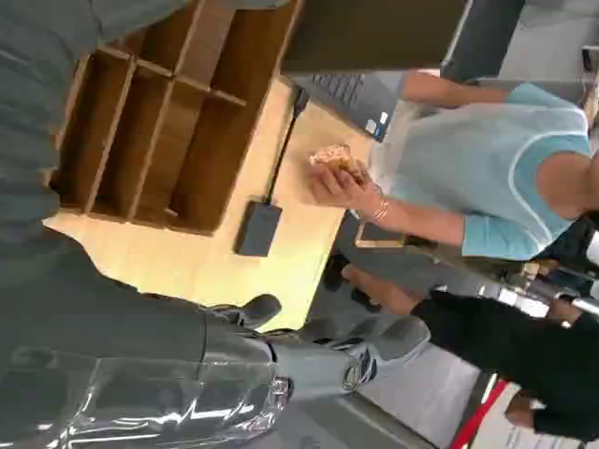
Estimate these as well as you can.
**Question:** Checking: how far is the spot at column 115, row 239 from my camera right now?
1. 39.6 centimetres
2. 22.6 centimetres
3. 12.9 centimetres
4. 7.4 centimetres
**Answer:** 1

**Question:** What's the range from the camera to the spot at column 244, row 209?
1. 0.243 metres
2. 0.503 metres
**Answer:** 2

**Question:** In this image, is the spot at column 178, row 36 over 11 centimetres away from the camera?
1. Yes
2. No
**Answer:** 1

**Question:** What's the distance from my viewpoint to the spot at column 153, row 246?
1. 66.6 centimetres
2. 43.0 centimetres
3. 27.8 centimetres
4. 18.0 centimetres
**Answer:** 2

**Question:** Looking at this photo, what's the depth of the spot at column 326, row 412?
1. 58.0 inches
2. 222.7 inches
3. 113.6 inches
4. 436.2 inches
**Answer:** 1

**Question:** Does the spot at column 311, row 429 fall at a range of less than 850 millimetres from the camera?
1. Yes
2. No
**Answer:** 2

